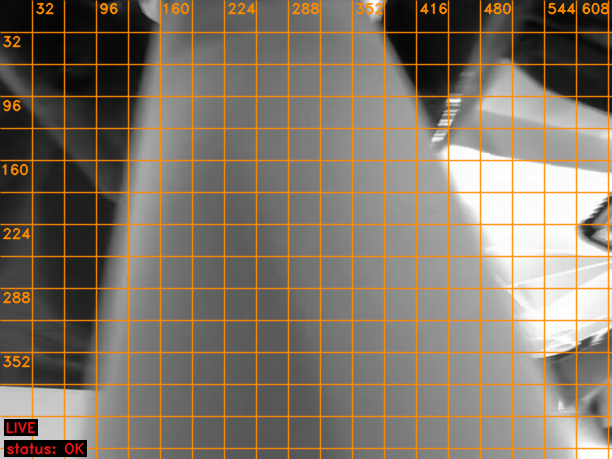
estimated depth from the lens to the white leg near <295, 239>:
47 mm
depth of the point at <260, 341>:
42 mm
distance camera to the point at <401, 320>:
44 mm
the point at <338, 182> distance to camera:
51 mm
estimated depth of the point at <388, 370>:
41 mm
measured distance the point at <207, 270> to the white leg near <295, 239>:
11 mm
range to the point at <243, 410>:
40 mm
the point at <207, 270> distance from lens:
47 mm
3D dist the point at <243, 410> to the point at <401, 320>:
19 mm
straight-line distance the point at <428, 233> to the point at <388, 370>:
19 mm
